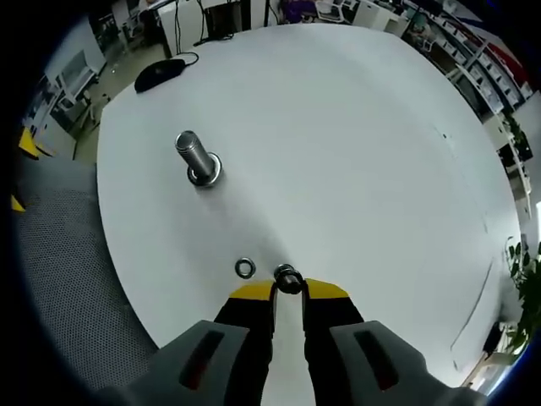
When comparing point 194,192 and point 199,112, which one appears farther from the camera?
point 199,112

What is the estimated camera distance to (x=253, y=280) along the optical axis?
0.496ft

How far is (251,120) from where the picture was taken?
0.20 m

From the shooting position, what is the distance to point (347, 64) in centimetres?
25.5

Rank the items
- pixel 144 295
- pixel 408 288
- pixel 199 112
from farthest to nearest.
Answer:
pixel 199 112
pixel 408 288
pixel 144 295

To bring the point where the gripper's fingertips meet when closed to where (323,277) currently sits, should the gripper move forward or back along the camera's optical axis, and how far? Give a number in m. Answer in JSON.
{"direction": "forward", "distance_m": 0.028}

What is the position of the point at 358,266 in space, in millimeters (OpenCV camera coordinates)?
(78, 65, 161)

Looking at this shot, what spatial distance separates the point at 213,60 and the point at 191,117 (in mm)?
156

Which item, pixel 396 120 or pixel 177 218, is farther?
pixel 396 120

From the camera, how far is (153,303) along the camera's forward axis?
0.439 ft

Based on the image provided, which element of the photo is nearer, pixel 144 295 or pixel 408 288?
pixel 144 295

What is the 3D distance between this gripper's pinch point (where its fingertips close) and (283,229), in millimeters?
50

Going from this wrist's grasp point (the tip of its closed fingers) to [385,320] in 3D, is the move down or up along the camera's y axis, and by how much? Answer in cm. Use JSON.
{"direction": "down", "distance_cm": 7.9}

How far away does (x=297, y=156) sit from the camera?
7.37 inches

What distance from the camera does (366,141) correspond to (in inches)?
7.94

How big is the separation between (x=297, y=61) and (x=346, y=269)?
0.33 meters

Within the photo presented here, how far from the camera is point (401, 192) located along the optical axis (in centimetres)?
18.7

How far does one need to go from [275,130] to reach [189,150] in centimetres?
11.0

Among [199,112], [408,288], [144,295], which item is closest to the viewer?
[144,295]

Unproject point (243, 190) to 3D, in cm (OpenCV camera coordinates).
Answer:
(-3.8, -1.2, 17.3)

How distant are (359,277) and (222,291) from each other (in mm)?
135

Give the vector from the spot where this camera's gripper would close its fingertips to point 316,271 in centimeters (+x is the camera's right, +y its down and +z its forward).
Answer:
(2.2, 0.9, 3.0)

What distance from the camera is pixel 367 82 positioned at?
0.24 metres

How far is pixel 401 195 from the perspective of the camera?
0.18m

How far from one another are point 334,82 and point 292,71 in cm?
6.9

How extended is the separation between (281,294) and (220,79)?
0.990 ft

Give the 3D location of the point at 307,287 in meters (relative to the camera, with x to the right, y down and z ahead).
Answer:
(0.015, 0.048, 0.093)
